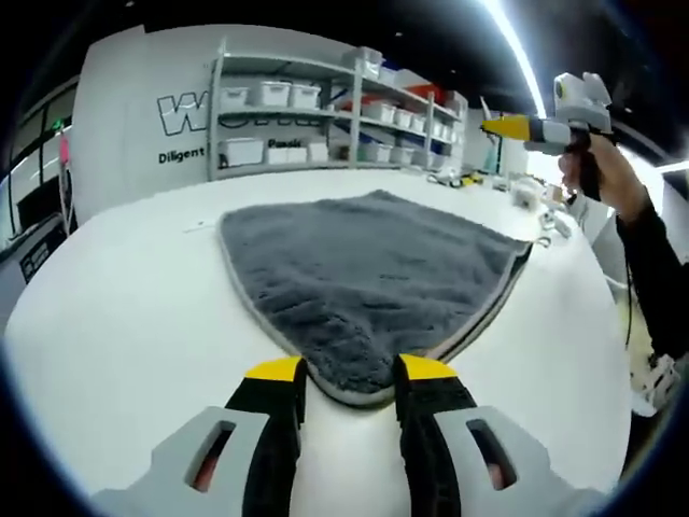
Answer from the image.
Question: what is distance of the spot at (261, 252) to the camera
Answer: Approximately 21.9 cm

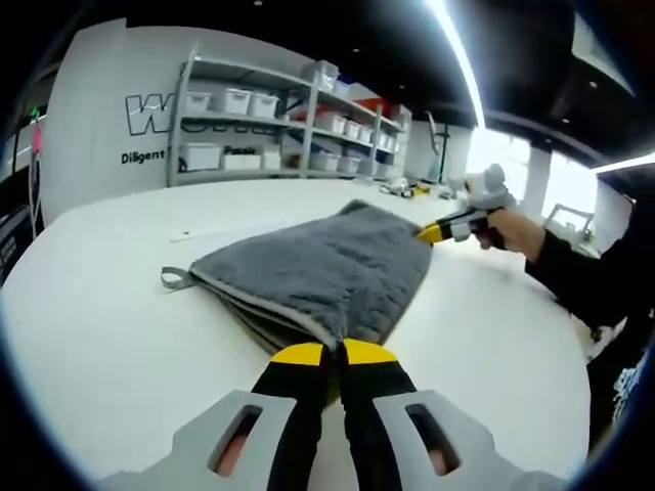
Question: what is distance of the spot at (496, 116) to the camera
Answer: Approximately 335.6 cm

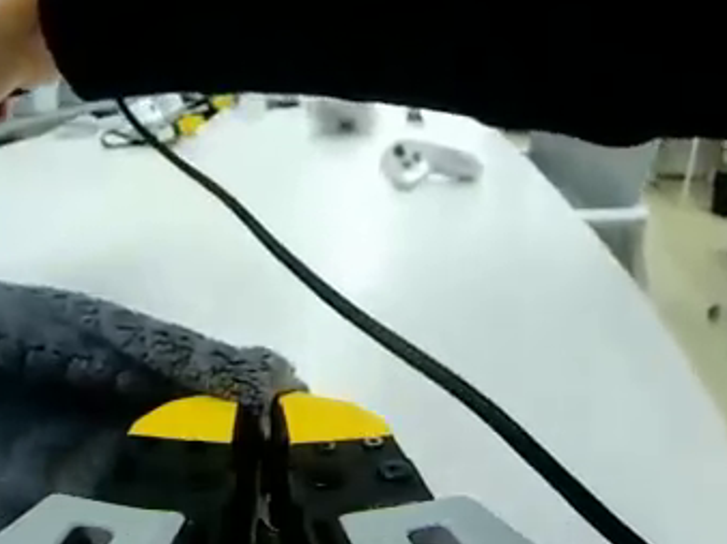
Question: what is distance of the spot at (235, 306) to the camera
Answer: Approximately 28.7 cm

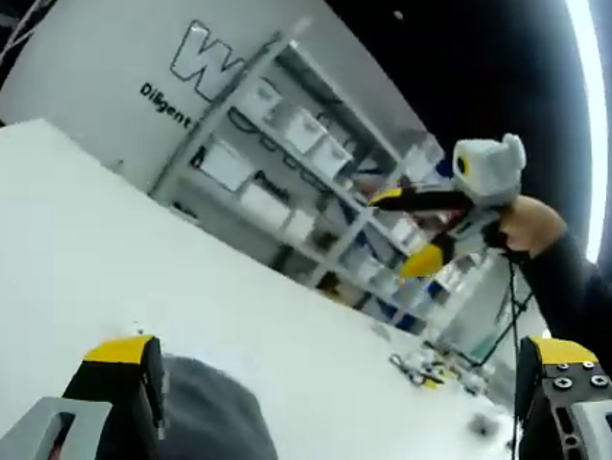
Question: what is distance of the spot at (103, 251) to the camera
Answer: Approximately 49.3 cm

